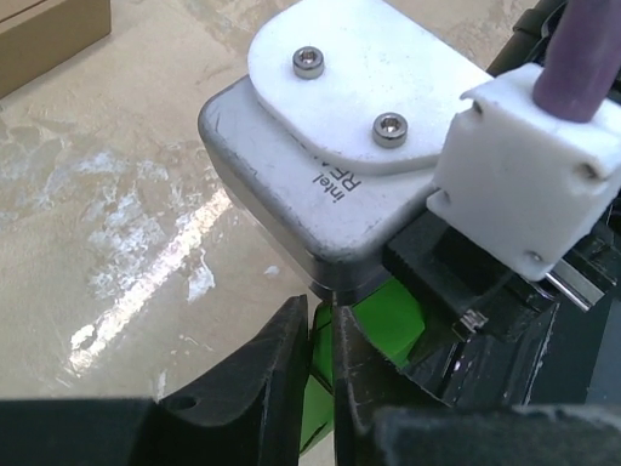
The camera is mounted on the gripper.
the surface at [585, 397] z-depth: 36 cm
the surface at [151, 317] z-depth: 29 cm
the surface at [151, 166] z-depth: 32 cm
